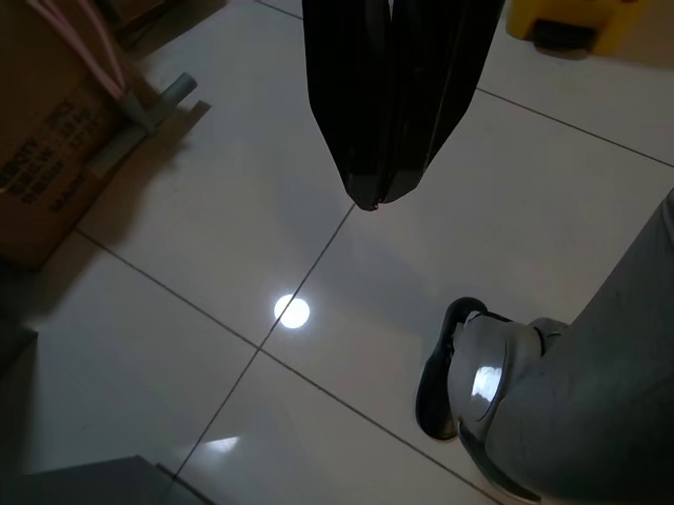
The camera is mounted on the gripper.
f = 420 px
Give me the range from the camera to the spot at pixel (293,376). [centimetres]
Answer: The distance between the lens and the spot at pixel (293,376) is 60.9 centimetres.
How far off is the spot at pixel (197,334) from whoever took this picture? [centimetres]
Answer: The camera is separated from the spot at pixel (197,334) by 64.3 centimetres.
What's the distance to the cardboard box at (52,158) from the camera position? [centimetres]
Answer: The cardboard box at (52,158) sits 62.7 centimetres from the camera.
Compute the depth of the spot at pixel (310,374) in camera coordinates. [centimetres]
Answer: The z-distance from the camera to the spot at pixel (310,374) is 60.9 centimetres.
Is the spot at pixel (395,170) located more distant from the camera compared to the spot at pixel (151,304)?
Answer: No
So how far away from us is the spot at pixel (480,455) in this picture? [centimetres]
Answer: The camera is separated from the spot at pixel (480,455) by 25.9 centimetres.
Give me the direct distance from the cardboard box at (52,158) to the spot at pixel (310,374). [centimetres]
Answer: The straight-line distance between the cardboard box at (52,158) and the spot at pixel (310,374) is 50.8 centimetres.
